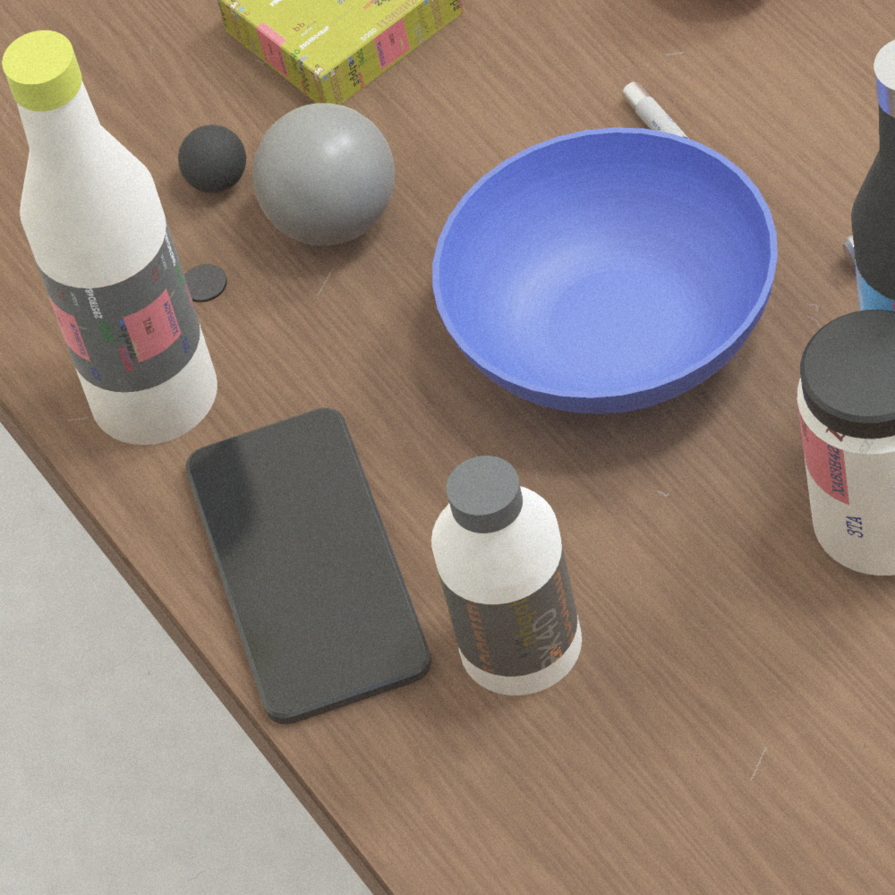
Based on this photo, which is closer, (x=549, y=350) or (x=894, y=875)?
(x=894, y=875)

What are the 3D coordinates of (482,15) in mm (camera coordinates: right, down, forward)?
(17, -212, 1887)

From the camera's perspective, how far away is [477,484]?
1.569 meters

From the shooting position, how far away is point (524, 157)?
5.782 feet

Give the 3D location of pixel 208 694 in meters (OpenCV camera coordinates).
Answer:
(-0.152, 0.157, 2.437)

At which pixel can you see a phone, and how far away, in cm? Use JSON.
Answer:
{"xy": [307, 566], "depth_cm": 169.3}

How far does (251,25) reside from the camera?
6.138ft

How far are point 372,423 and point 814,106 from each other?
0.876 feet

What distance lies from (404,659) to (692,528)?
14.1 centimetres

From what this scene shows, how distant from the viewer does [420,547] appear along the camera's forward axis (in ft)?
5.580

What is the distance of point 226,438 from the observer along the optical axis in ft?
5.753

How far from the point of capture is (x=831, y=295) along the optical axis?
5.743 ft

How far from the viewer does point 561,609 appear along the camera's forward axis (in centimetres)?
161.7

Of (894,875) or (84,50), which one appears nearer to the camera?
(894,875)

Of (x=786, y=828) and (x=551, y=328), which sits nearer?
(x=786, y=828)

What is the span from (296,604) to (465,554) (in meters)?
0.129

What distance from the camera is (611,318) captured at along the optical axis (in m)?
1.756

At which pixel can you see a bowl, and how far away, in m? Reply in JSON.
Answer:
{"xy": [606, 268], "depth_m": 1.774}

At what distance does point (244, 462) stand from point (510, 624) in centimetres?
18.8
